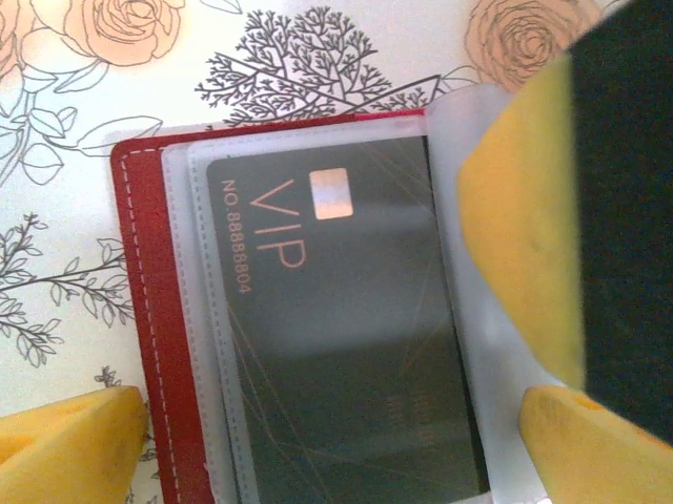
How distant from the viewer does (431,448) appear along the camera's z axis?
0.304 feet

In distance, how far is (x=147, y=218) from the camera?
9.2 cm

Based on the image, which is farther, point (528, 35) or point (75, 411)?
point (528, 35)

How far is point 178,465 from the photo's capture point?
92 millimetres

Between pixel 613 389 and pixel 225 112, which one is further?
pixel 225 112

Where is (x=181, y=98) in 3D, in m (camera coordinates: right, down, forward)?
(-0.039, -0.038, 0.101)

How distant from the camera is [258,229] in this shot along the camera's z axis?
0.294ft

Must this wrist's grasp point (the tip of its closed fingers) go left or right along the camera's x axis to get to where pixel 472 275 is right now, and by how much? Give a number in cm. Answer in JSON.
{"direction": "right", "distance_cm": 2.8}

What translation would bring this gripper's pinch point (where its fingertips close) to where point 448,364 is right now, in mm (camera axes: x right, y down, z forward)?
(23, -8, 1)

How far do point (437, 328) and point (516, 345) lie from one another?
1.9 cm

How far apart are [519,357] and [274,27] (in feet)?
0.33

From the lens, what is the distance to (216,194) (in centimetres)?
8.9

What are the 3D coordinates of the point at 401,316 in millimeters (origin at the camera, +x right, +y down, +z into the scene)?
(14, 15, 93)

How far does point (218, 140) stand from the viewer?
0.300 ft

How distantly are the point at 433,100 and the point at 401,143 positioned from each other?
1.5 centimetres

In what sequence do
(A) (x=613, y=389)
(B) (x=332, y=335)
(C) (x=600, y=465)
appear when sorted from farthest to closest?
(B) (x=332, y=335) > (C) (x=600, y=465) > (A) (x=613, y=389)

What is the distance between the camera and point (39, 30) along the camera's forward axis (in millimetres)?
98

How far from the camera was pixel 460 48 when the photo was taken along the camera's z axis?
10.8 centimetres

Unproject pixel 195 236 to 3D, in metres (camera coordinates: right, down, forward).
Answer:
(-0.032, -0.003, 0.089)

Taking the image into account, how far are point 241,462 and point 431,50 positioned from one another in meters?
0.11

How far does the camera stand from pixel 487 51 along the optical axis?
0.11 metres

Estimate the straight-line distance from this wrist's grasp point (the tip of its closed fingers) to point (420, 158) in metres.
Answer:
0.06

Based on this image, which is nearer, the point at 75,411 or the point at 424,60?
the point at 75,411

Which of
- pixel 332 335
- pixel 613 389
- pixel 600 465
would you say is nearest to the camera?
pixel 613 389

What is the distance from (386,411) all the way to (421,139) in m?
0.06

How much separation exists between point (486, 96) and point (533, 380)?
0.223 ft
